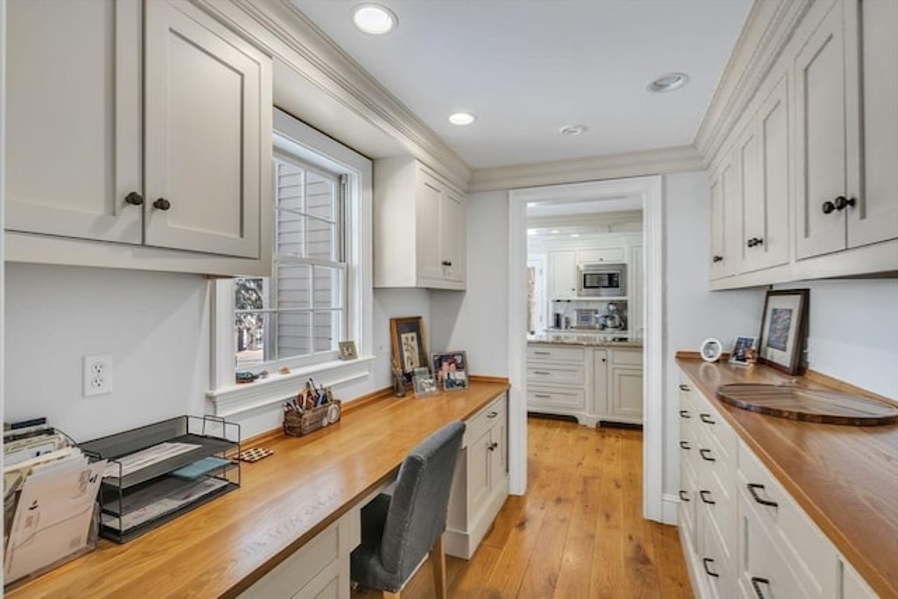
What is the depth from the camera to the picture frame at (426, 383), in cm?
272.5
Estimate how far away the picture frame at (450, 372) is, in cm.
301.9
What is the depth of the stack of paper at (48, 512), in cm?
90.6
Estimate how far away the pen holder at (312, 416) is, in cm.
185.6
